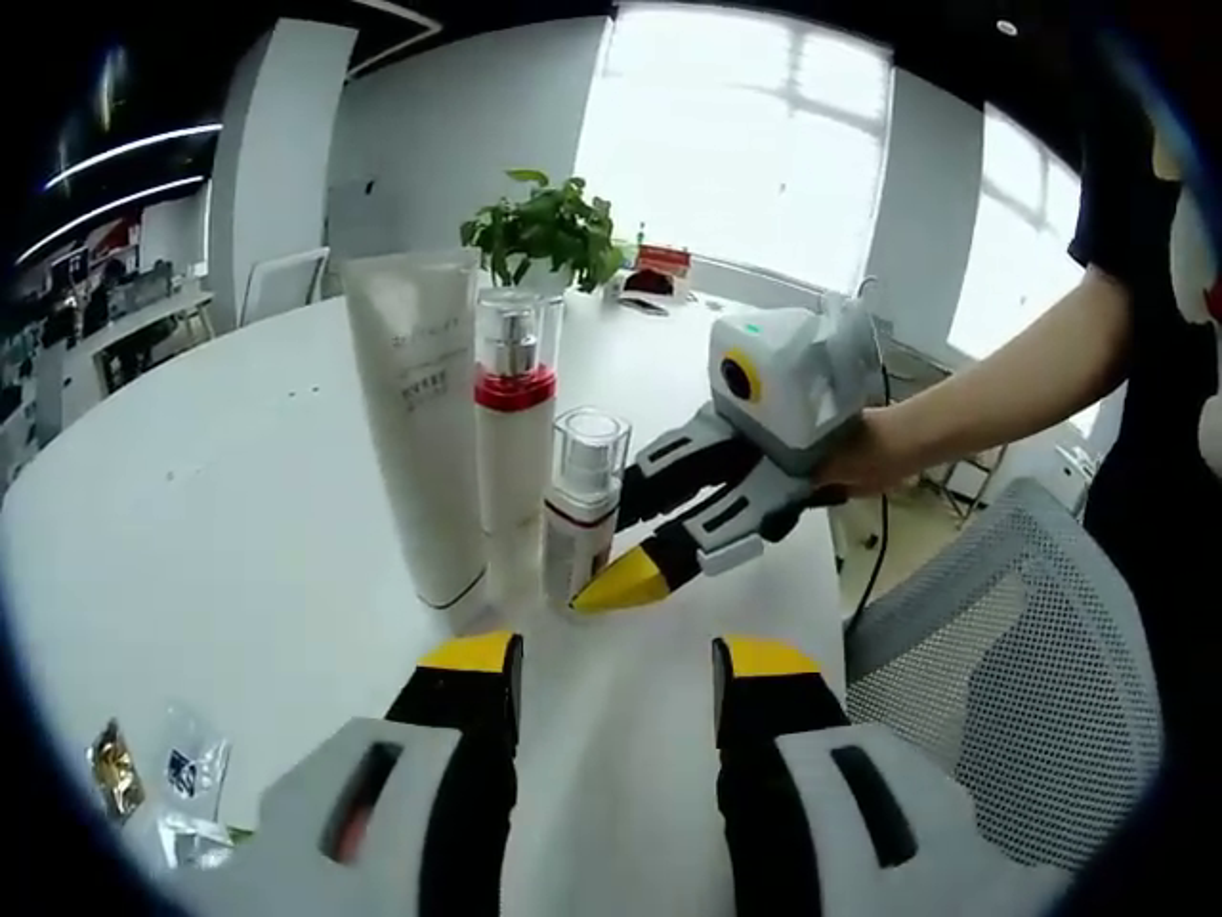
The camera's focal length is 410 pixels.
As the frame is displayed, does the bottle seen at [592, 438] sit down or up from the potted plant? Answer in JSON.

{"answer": "down"}

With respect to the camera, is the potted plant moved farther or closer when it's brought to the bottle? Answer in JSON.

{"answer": "closer"}

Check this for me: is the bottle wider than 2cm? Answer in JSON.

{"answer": true}

